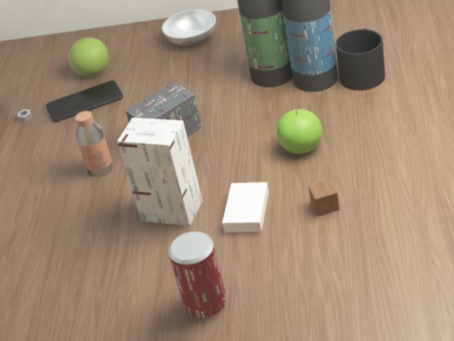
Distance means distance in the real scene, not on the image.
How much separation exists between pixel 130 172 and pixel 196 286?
26.5 centimetres

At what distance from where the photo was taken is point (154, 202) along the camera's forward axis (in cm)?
152.6

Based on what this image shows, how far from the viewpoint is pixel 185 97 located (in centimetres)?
169.5

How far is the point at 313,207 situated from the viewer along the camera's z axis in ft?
4.978

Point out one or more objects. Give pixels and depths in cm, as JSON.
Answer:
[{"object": "box", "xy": [245, 207], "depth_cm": 151.3}, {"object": "mug", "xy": [360, 65], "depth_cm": 171.8}]

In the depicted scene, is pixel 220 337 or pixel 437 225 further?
pixel 437 225

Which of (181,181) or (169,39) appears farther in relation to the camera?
(169,39)

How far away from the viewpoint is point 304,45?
1.714 metres

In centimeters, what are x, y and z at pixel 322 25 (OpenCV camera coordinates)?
(17.6, -26.8, 169.4)

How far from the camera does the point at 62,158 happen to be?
5.732 ft

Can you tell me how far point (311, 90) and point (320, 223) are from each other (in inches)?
14.82

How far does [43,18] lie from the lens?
6.945ft

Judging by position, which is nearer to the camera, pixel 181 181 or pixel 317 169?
pixel 181 181

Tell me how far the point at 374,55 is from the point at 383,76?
64 mm

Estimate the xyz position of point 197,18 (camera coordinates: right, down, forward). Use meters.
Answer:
(-0.065, -0.336, 2.036)

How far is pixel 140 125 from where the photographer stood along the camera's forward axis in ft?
4.865

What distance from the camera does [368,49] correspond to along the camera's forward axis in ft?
5.876

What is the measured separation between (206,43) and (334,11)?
288mm
